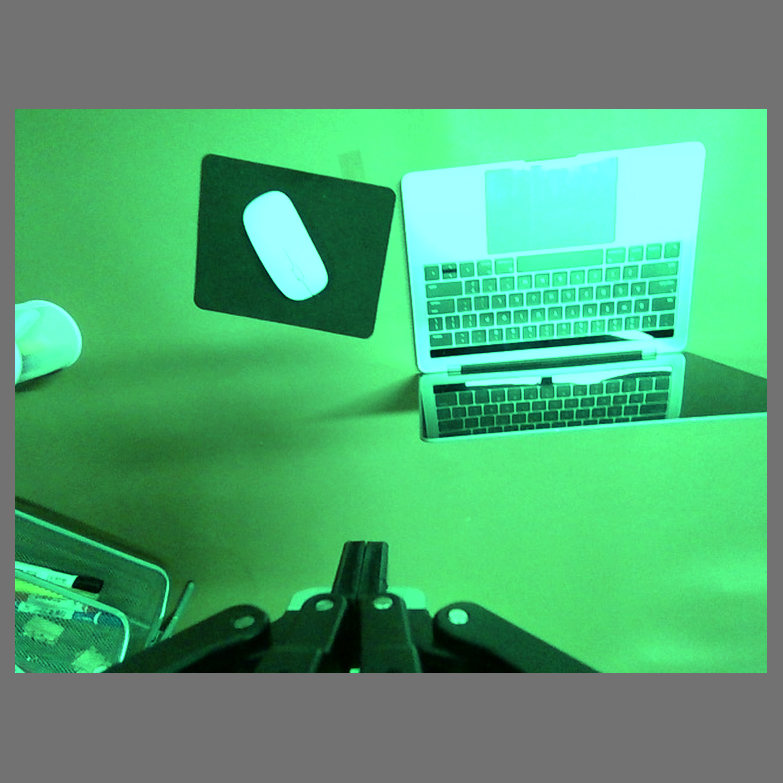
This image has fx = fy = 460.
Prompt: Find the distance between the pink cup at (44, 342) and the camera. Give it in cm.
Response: 48.4 cm

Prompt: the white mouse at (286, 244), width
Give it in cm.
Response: 5.7 cm

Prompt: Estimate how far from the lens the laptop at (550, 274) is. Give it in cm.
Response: 48.5 cm

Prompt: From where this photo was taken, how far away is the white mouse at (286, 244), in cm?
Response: 46.9 cm

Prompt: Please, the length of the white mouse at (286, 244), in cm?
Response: 11.2 cm

